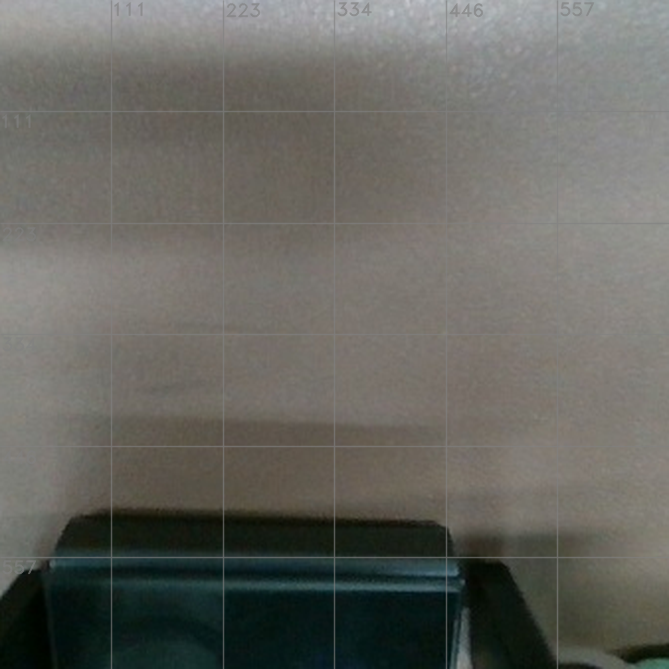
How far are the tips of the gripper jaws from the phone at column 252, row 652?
3.1 cm.
